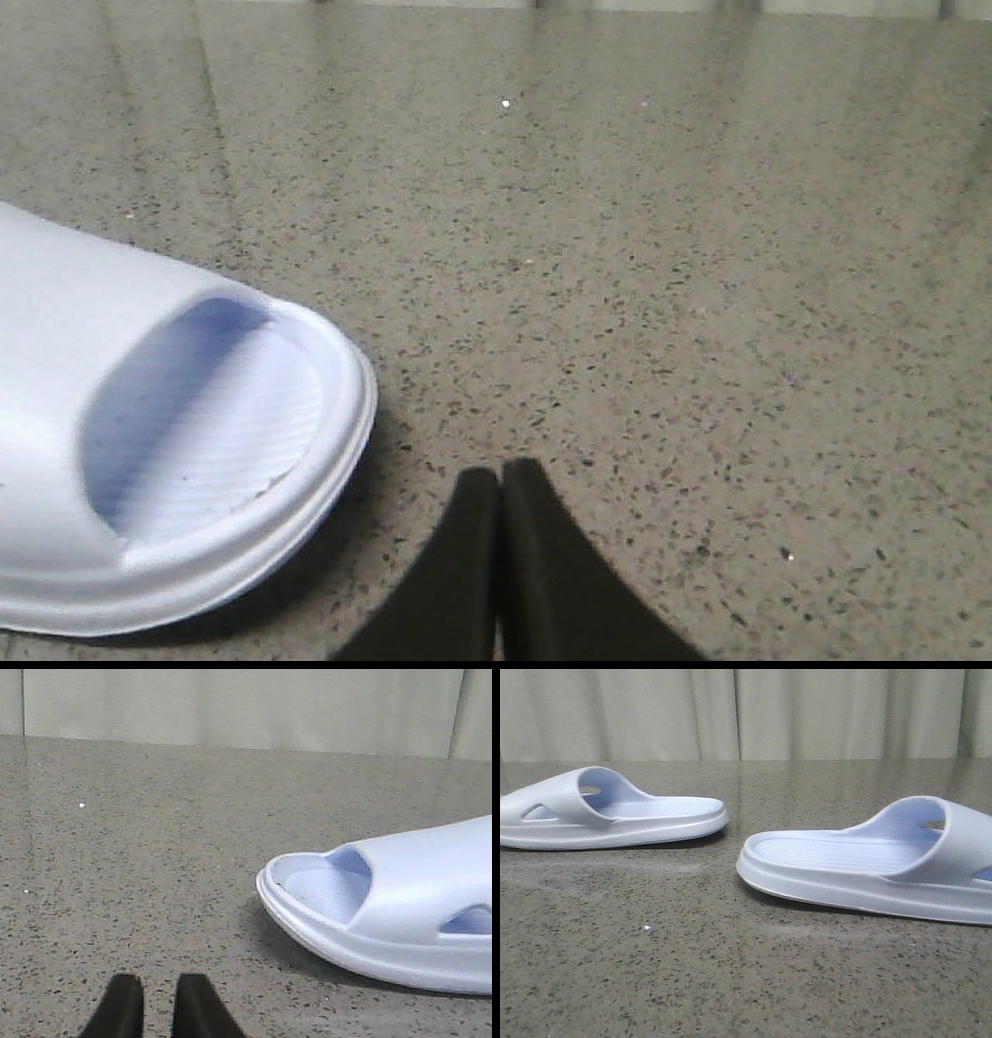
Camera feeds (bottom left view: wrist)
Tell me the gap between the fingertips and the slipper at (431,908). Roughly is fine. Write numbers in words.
Seven inches
